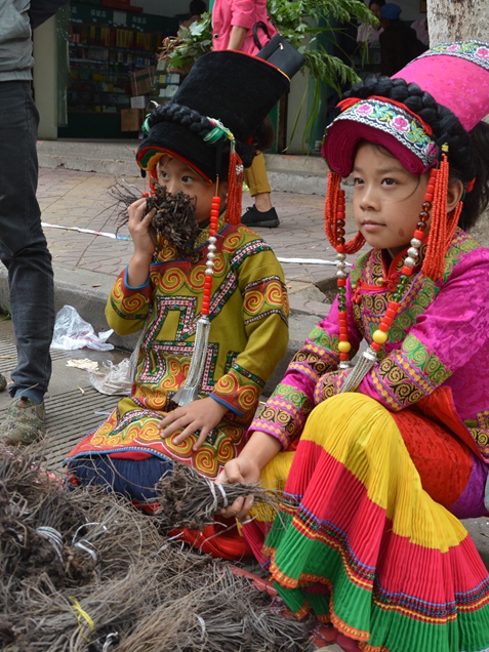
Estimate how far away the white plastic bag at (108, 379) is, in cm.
348.0
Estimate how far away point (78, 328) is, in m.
4.098
